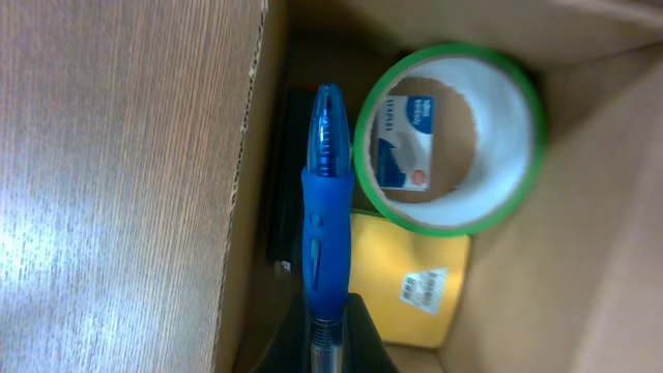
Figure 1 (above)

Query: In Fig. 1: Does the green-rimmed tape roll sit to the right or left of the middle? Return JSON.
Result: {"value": "right"}
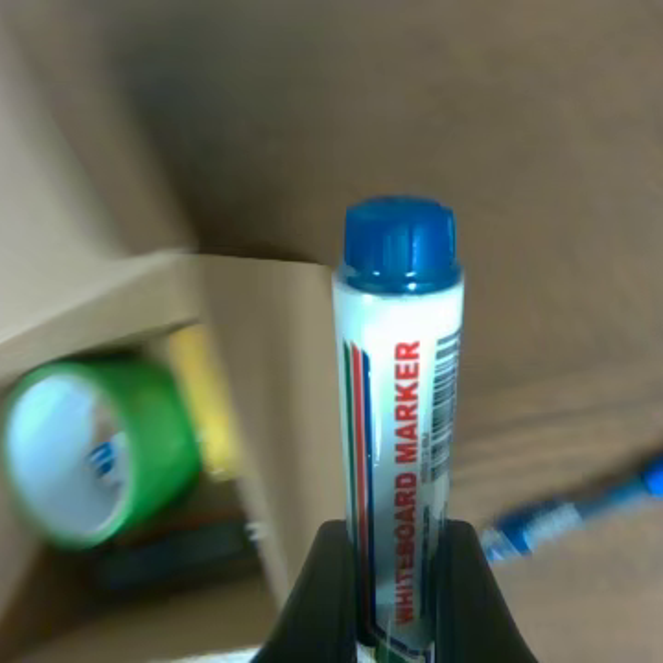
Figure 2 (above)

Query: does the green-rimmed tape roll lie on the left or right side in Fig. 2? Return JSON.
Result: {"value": "left"}
